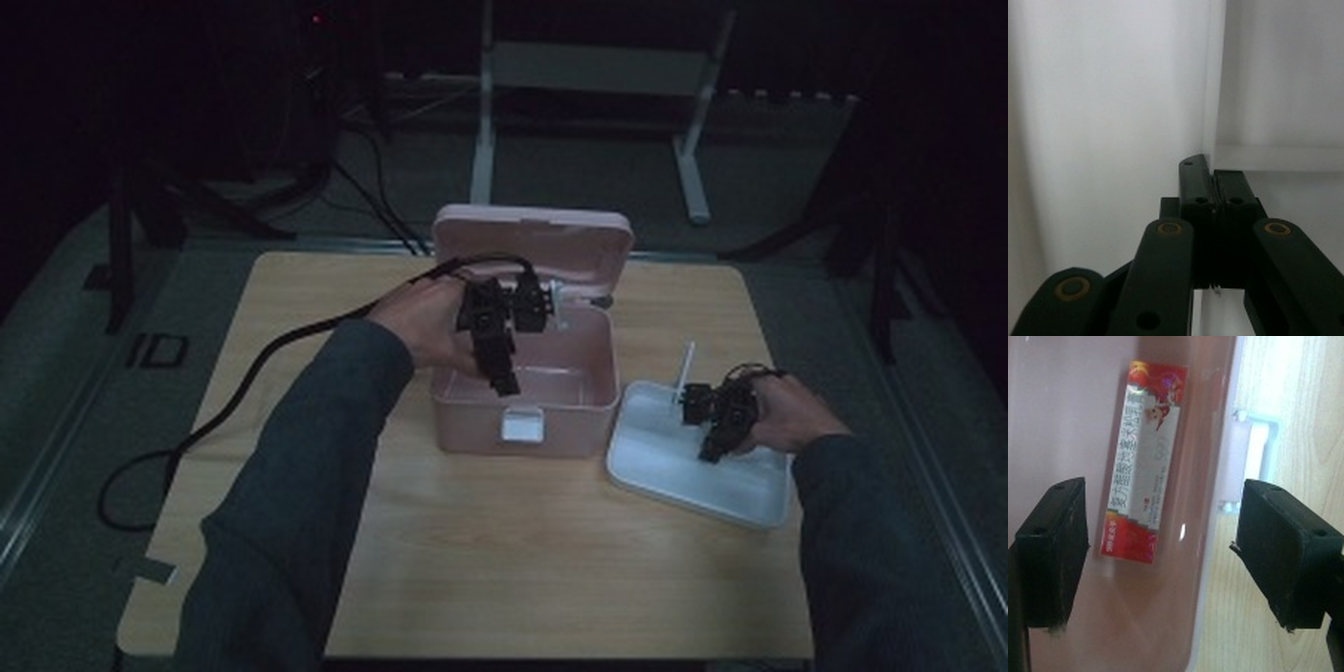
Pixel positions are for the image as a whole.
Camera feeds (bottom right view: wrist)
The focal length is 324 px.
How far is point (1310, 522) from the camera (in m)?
0.077
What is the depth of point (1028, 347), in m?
0.246
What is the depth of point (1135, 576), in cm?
26.7
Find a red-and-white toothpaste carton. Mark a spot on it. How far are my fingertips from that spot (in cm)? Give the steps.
Where the fingertips would meet: pixel (1161, 515), depth ≈ 11.4 cm
Red-and-white toothpaste carton: pixel (1142, 461), depth ≈ 22.8 cm
Forward = object depth - fingertip depth = 22.8 - 11.4 = 11.4 cm
Right of the fingertips ≈ -0.4 cm
Down from the fingertips ≈ -3.0 cm
Total distance = √(forward² + right² + down²) = √(11.4² + (-0.4)² + (-3.0)²) = 11.8 cm
